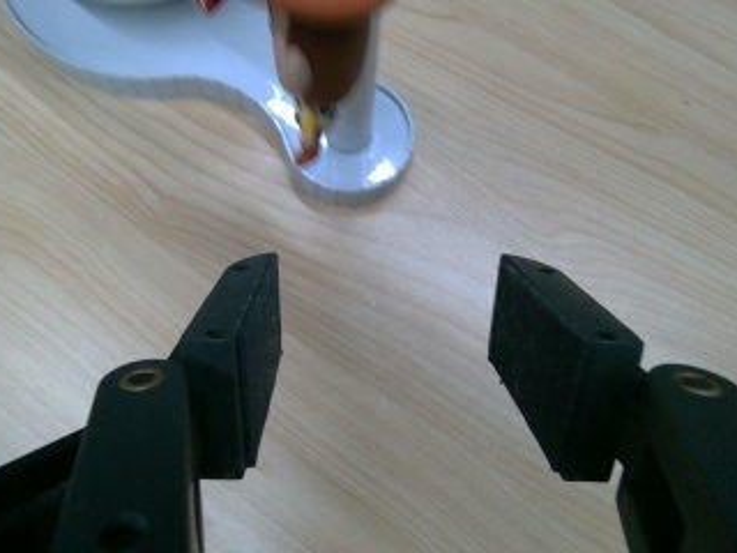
The stand at (348, 162): more than 400 mm from the lens or not? Reply YES or NO.
NO
The spot at pixel (302, 296) is less than 100 mm from camera, true? Reply YES or NO.
NO
Please estimate how far the stand at (348, 162) lies from the spot at pixel (247, 67). A rough figure will do.
They're about 66 mm apart.
Give the depth of the spot at pixel (360, 309) relative to the camera. A rough figure will do.
Roughly 216 mm.
